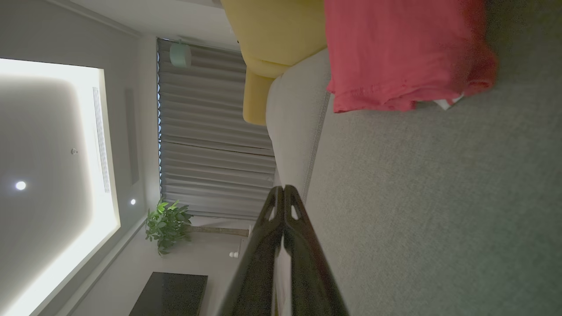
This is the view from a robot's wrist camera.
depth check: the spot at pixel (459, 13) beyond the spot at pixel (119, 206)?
No
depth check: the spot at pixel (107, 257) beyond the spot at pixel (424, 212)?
Yes
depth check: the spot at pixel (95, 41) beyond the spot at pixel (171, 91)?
No
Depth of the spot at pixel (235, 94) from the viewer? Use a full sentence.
The distance from the camera to the spot at pixel (235, 94) is 3.44 m.
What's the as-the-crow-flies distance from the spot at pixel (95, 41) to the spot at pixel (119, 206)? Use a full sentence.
Between the spot at pixel (95, 41) and the spot at pixel (119, 206), the distance is 2.18 m.
